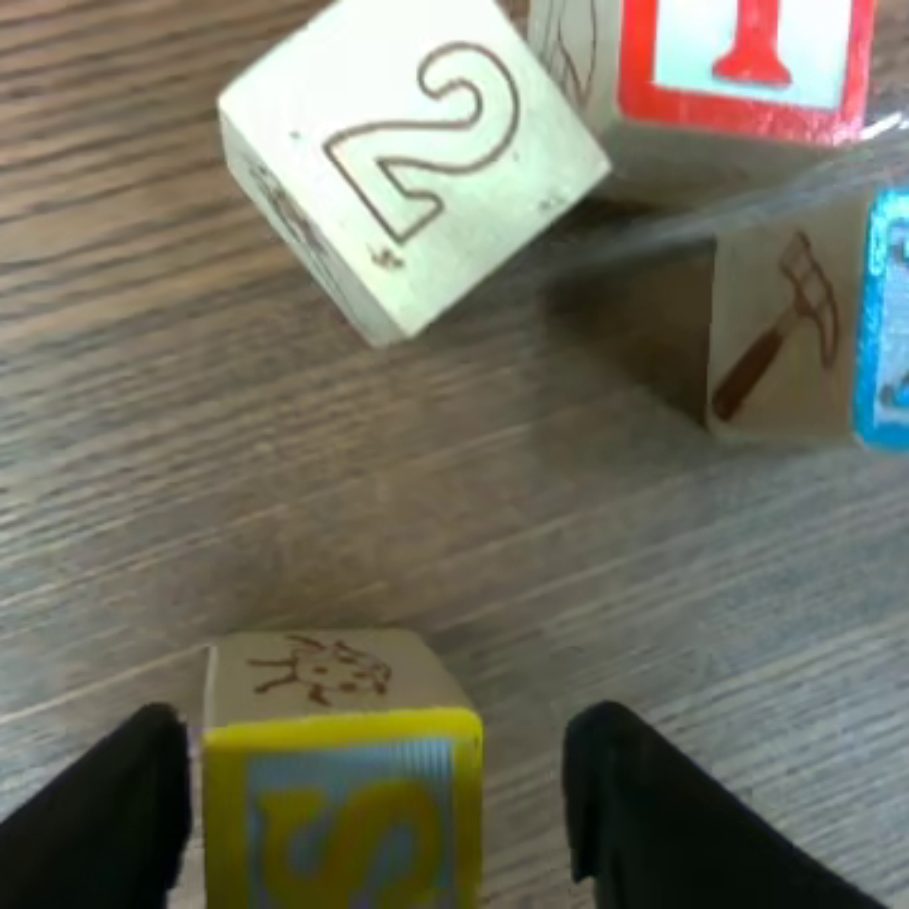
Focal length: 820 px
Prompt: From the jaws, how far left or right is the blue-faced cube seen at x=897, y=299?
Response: Right: 0.058 meters.

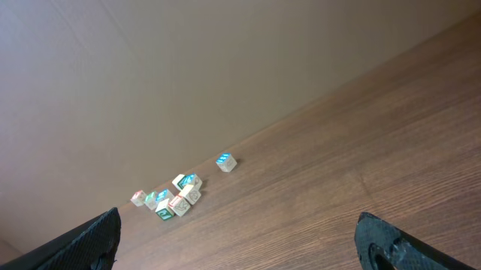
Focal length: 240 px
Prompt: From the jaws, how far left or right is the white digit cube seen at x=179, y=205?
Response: Left: 0.125 meters.

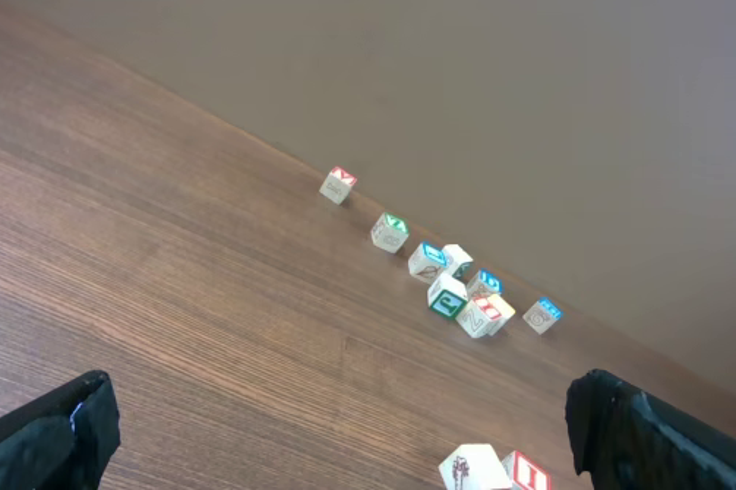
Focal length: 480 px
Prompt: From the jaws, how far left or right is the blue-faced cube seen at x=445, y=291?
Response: Right: 0.095 meters.

